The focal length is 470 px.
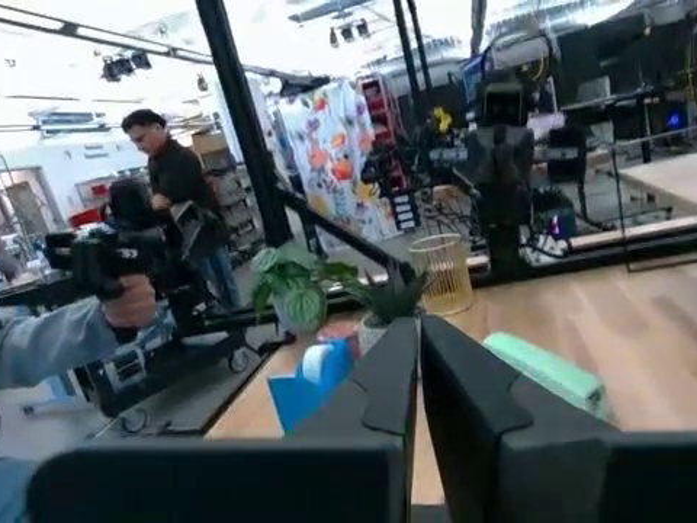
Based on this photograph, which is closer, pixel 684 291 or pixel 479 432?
pixel 479 432

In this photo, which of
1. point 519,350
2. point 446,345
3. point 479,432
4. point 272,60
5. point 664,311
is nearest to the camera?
point 479,432

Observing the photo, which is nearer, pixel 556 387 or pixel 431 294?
pixel 556 387

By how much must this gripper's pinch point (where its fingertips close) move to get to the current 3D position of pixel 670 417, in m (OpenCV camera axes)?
(0.233, 0.102, 0.240)

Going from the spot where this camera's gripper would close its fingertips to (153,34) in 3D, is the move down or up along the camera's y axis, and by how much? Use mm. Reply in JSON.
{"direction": "up", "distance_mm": 2038}

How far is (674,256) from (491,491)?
0.759 metres

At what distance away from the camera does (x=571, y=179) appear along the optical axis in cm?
55.0

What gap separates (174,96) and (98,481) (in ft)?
17.000

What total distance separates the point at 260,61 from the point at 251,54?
9.7cm

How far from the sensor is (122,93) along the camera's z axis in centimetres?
457.4

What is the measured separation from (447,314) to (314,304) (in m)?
0.203

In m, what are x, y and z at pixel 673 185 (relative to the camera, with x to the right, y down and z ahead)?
(0.330, -0.078, 0.458)

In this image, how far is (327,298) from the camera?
789 millimetres

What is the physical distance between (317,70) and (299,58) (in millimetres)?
191

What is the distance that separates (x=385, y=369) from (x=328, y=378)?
0.438m

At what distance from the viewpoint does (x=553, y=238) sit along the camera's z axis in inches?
30.19

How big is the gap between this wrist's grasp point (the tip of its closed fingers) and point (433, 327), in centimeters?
1.1

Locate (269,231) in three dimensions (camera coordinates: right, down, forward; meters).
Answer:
(-0.140, -0.053, 0.857)

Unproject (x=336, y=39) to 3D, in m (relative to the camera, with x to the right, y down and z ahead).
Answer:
(-0.112, -2.129, 4.547)

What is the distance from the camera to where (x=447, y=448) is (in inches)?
3.07

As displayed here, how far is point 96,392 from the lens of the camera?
251.1 centimetres

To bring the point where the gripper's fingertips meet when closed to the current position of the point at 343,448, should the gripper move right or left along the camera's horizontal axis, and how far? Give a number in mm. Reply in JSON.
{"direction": "left", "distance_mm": 17}

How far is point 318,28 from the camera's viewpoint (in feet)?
14.824

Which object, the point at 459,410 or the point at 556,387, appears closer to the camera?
the point at 459,410

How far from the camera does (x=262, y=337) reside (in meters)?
0.781

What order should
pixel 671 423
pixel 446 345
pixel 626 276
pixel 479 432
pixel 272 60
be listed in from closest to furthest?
pixel 479 432 < pixel 446 345 < pixel 671 423 < pixel 626 276 < pixel 272 60

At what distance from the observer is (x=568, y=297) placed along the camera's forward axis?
62.3 cm
